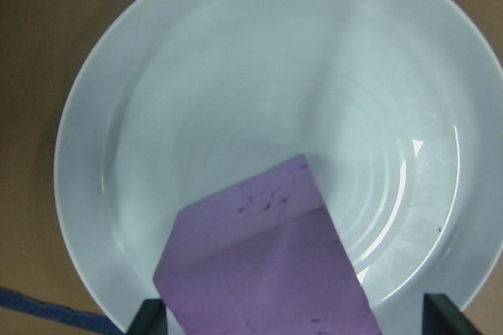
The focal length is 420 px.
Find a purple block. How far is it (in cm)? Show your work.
Location: (255, 276)
Endpoints: (184, 330), (347, 258)
Size in the image = √((347 - 184)² + (330 - 258)²) = 178 px
True size ≈ 5.7 cm
Distance from the camera = focal length × true size / size in the image = 420 × 5.7 / 178 = 13.4 cm
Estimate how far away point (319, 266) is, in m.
0.134
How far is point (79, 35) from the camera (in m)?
0.173
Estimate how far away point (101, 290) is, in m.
0.180
